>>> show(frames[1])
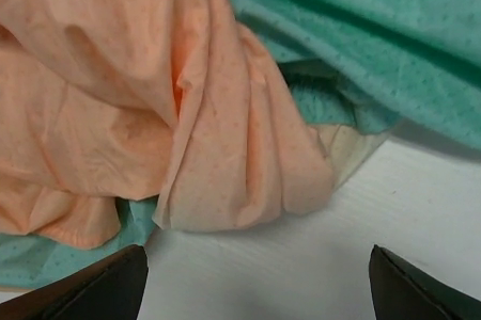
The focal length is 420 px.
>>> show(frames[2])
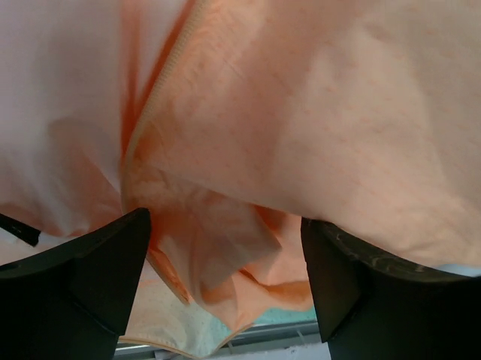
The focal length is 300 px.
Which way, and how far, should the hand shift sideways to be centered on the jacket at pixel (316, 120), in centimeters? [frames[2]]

right: 4.1 centimetres

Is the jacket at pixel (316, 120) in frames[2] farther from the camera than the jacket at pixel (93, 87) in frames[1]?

no

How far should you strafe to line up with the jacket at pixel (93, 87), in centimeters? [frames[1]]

left: 6.4 centimetres

